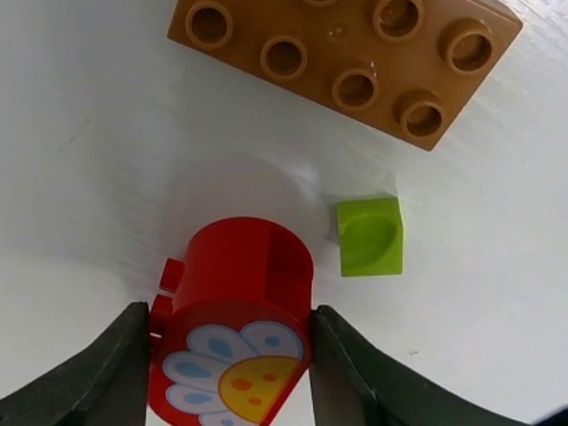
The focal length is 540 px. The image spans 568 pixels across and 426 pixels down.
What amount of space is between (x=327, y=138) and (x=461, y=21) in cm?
4.0

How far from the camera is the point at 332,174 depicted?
0.457 feet

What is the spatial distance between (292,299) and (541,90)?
73 millimetres

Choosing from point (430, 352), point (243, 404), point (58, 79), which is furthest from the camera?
point (430, 352)

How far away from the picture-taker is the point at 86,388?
0.08 metres

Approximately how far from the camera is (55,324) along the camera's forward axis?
0.18m

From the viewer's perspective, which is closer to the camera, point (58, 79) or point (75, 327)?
point (58, 79)

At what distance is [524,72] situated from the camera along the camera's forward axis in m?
0.12

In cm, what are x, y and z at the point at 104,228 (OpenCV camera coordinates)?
(-5.2, 0.4, 15.3)

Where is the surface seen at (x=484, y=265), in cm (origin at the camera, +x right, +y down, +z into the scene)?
(5.6, 1.5, 15.5)

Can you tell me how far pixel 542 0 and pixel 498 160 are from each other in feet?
0.12

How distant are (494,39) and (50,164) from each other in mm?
109

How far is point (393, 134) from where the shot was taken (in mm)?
122

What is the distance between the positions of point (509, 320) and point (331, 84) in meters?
0.10

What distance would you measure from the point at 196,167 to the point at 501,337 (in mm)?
109

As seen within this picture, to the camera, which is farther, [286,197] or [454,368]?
[454,368]

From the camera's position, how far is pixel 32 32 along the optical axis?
0.12 m

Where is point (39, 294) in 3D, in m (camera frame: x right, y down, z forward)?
(-0.080, 0.027, 0.171)

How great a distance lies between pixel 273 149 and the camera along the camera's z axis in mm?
136

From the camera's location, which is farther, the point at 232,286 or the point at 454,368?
the point at 454,368

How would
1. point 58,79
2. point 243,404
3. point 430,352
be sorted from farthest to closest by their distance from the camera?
point 430,352, point 243,404, point 58,79

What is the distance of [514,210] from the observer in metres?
0.14

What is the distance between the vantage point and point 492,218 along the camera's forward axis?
0.15 meters
